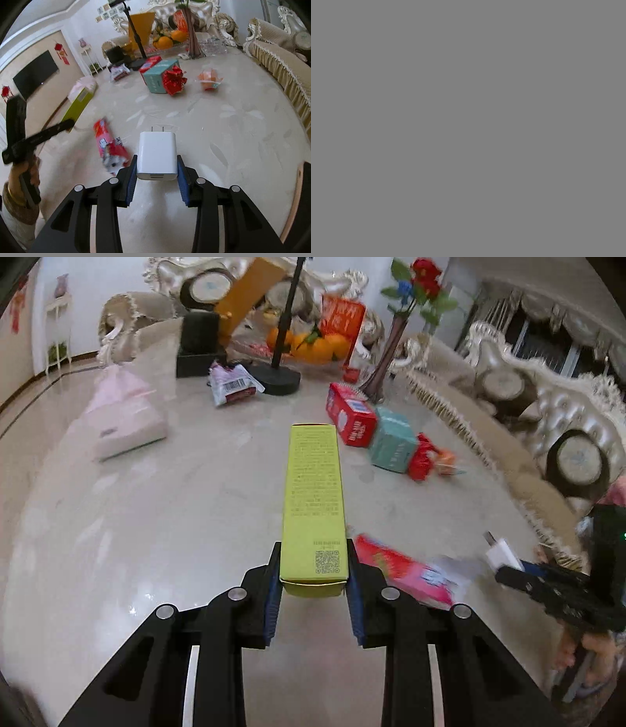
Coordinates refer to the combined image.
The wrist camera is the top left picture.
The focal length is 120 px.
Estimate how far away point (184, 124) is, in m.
0.177
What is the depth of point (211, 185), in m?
0.069
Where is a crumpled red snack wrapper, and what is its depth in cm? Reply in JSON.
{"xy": [111, 146], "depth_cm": 14.5}
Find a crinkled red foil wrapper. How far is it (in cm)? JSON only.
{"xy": [174, 80], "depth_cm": 21.2}
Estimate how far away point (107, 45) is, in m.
1.188
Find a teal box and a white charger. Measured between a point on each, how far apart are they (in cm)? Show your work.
Teal box: at (158, 76), depth ≈ 21.7 cm
White charger: at (157, 154), depth ≈ 10.5 cm
Offset across the image ≈ 12.5 cm
Depth offset = 21.7 - 10.5 = 11.2 cm
Straight-line distance = √(offset across the image² + depth offset²) = √(12.5² + 11.2²) = 16.8 cm
